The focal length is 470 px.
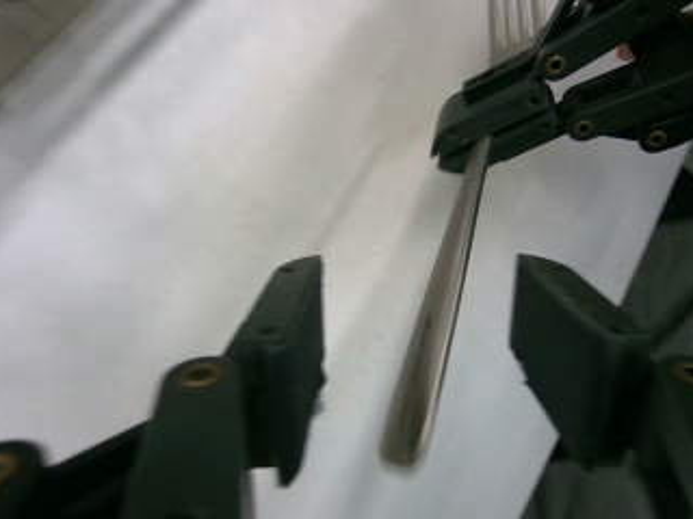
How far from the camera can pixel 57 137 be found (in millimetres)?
178

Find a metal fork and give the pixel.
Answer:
[442,293]

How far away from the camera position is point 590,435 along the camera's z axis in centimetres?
7.3

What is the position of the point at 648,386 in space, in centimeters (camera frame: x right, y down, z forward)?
(4.5, 1.9, 6.7)

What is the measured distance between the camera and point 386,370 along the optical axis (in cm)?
18.4

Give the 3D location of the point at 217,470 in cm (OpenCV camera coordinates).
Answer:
(-1.4, 2.3, 5.3)

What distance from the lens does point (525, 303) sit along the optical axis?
0.098m

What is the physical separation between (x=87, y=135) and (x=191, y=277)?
65 millimetres

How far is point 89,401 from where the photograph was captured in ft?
0.542

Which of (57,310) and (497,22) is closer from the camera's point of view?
(57,310)

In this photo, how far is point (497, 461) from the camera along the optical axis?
0.185 m

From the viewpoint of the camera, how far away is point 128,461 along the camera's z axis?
66 mm

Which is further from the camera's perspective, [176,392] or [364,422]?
[364,422]

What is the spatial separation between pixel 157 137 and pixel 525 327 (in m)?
0.152

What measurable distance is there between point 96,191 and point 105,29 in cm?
6.5

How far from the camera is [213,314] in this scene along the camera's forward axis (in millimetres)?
177

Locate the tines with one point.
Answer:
[512, 16]

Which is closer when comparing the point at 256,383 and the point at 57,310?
the point at 256,383

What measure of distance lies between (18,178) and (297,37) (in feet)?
0.389
